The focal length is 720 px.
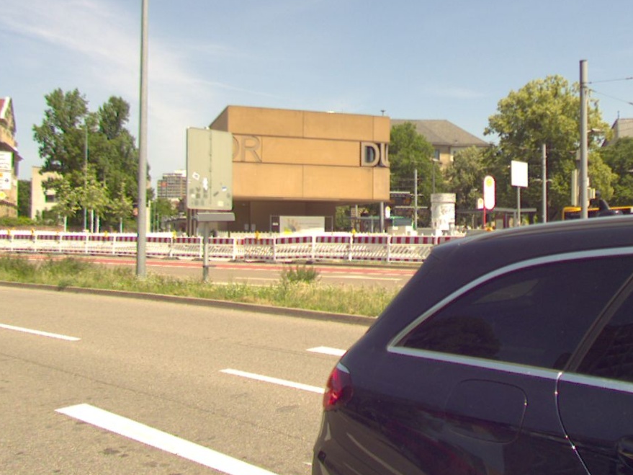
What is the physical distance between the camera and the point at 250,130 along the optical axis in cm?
3830

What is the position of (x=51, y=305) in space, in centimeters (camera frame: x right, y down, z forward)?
(-480, 119, 1376)

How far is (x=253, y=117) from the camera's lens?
3836cm

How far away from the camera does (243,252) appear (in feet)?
106

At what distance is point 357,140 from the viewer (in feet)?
131

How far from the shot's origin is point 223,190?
50.7 feet

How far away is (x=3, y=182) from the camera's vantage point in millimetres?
47320

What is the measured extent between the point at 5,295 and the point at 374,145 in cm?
2659

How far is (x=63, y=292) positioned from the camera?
16120mm

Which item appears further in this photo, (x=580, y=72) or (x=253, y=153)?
(x=253, y=153)

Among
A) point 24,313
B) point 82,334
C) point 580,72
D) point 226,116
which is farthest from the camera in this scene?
point 226,116

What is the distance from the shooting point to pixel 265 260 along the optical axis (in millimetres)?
31090

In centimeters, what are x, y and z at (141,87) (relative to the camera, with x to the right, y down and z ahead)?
(-393, -329, 1657)

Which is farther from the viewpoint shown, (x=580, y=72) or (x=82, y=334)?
(x=580, y=72)

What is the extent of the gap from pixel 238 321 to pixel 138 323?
1441 mm

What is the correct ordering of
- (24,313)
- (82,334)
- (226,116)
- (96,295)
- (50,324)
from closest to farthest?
(82,334), (50,324), (24,313), (96,295), (226,116)

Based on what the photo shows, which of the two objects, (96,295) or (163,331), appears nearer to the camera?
(163,331)

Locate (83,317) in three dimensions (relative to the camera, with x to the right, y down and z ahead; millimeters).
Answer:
(-3619, 1194, 11739)

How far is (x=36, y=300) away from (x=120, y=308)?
9.09ft

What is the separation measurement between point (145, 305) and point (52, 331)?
3.11 meters

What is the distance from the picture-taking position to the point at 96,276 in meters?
19.1

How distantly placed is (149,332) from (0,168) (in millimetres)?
41433

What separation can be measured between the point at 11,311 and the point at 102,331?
3860 mm
